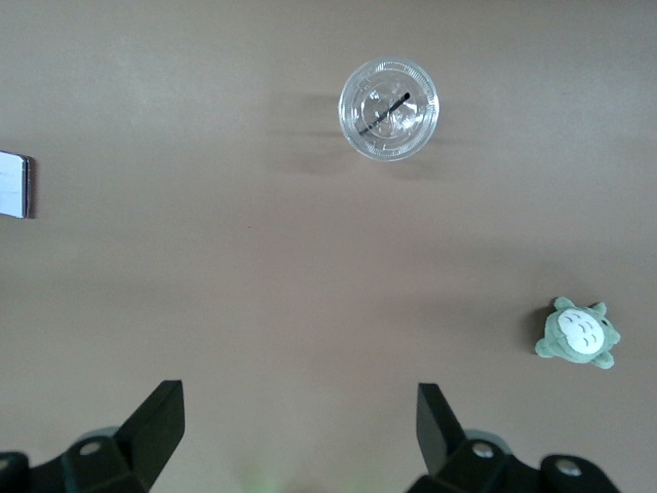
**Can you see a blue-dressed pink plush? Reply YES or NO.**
NO.

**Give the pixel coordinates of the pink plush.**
Not found.

